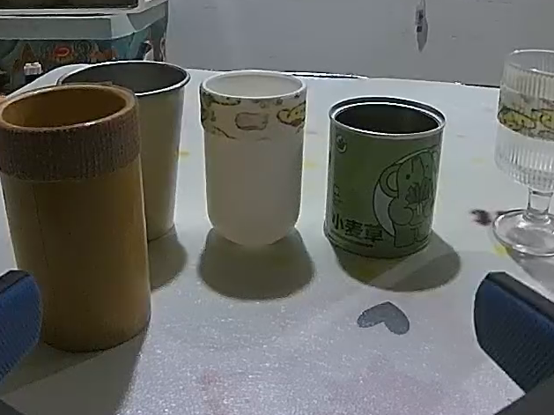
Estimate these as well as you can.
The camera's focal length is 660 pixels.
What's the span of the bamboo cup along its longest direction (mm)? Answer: 134
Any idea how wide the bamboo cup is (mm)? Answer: 66
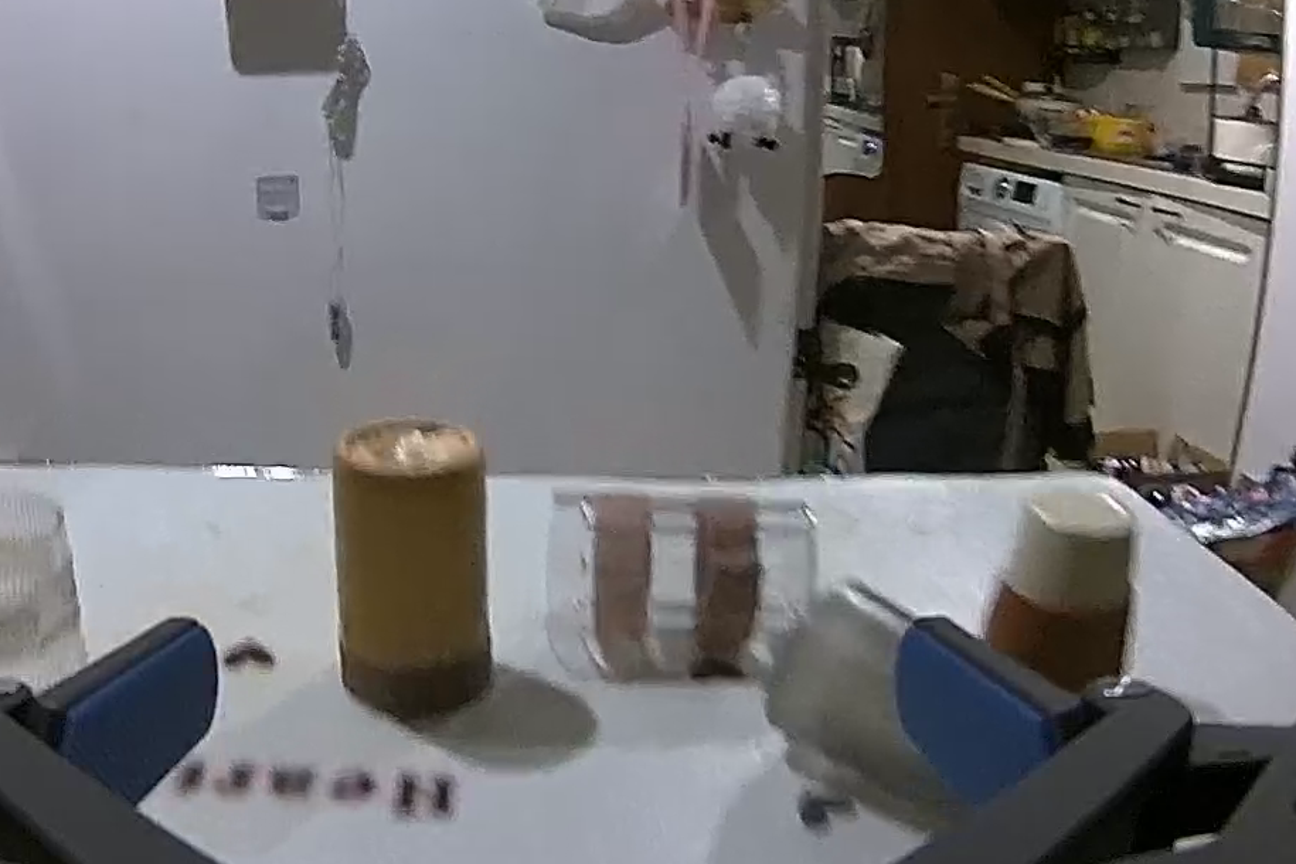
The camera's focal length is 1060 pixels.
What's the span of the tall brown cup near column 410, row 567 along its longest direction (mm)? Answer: 136
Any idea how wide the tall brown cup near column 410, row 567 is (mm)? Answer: 66
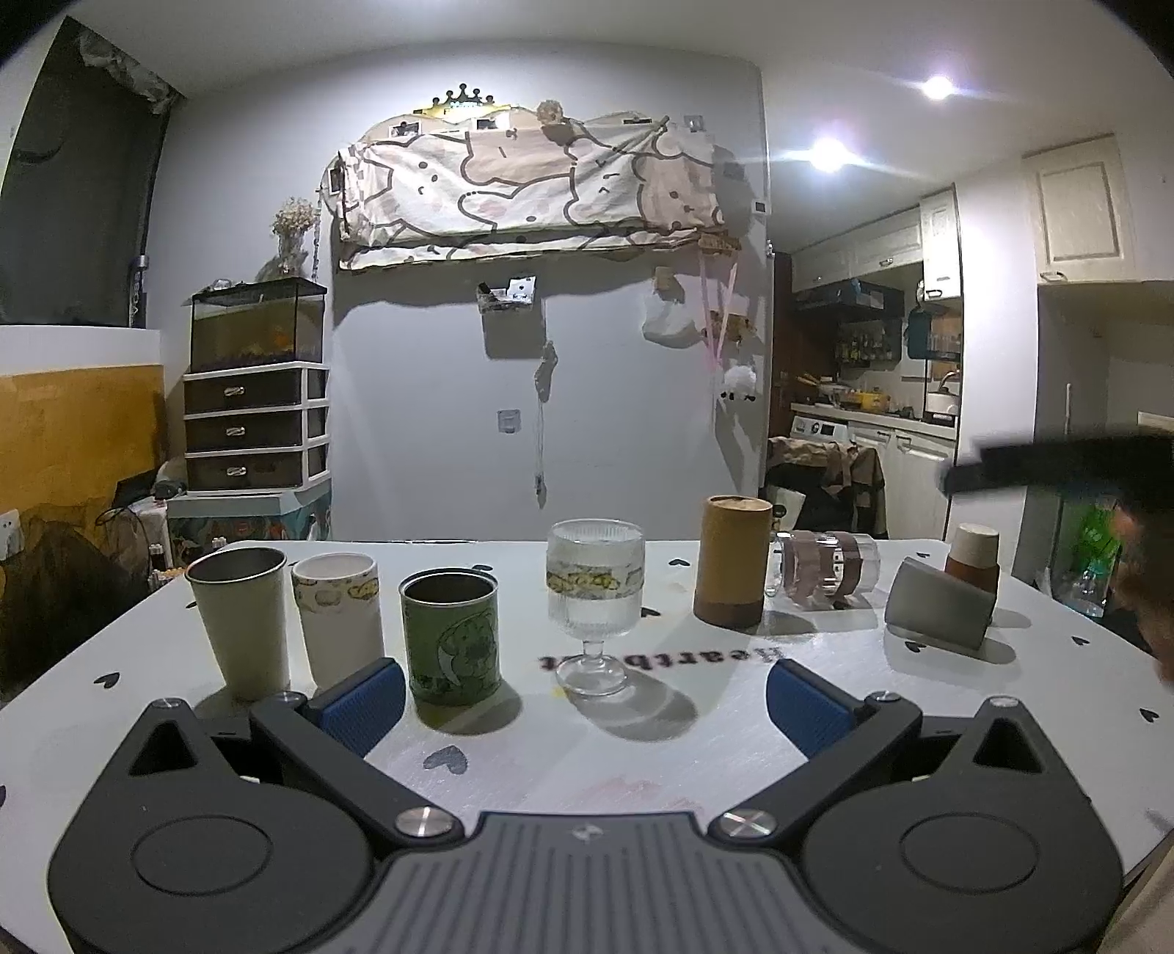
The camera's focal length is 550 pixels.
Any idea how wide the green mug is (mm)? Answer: 67
